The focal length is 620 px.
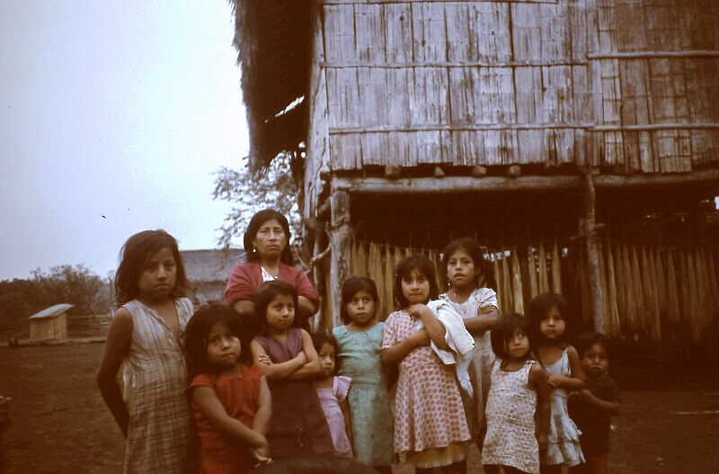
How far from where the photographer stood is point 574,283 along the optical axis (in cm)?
886

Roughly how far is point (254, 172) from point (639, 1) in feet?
23.2

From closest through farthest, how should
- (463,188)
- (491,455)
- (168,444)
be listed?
(168,444), (491,455), (463,188)

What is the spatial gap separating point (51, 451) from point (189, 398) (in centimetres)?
520

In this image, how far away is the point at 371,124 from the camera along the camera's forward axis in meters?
7.94

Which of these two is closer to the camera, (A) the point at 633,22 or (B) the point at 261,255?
(B) the point at 261,255

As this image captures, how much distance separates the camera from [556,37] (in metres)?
8.27

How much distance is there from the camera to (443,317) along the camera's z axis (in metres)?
3.36

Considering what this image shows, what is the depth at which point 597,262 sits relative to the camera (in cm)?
812

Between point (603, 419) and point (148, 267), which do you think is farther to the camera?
point (603, 419)

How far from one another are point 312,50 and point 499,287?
15.2 ft

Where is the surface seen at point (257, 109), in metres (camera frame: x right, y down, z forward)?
(-1.82, -2.28, 11.15)

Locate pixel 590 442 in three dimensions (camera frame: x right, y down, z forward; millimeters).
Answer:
(1312, 1166, 3555)

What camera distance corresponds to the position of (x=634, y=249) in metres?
8.59

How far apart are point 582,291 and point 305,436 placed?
639cm

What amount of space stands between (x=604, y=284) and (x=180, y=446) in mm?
7069

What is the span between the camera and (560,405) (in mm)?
3500

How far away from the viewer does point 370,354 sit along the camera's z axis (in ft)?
11.2

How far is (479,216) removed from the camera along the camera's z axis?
10.1 meters

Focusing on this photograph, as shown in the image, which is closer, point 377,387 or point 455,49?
point 377,387

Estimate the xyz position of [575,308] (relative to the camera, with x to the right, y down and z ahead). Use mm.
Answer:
(3234, 1062, 9344)

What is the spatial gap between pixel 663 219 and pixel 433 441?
7.88m

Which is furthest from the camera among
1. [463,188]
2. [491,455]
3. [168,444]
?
[463,188]
